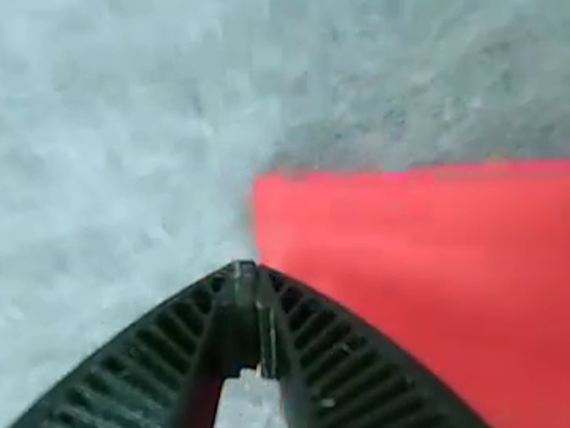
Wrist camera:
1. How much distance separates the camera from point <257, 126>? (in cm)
14.6 centimetres.
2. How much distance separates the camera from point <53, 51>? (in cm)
13.9 centimetres.
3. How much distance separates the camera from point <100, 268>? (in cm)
15.8 centimetres.
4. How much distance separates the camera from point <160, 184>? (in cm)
15.0 centimetres.
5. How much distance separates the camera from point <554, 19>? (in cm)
13.7 centimetres.
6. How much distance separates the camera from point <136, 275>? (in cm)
15.9 centimetres.
